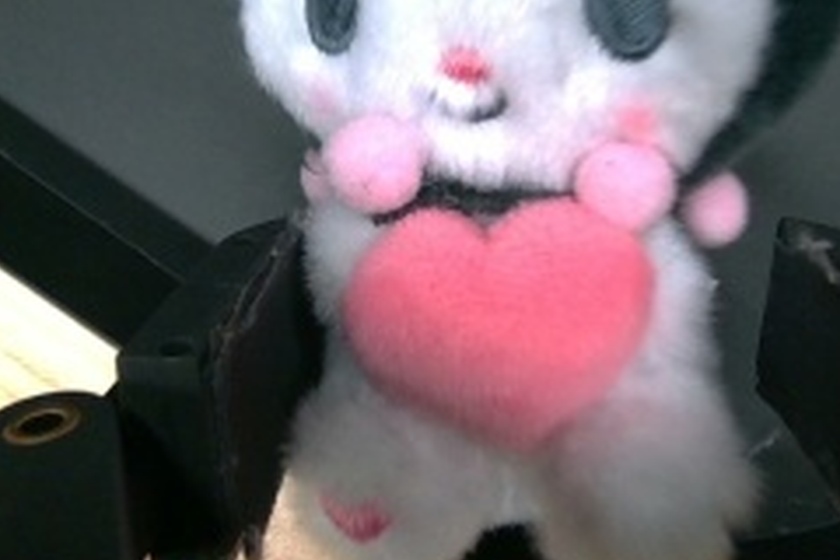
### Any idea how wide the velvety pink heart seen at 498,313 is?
1 inch

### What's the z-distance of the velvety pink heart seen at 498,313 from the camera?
3 inches

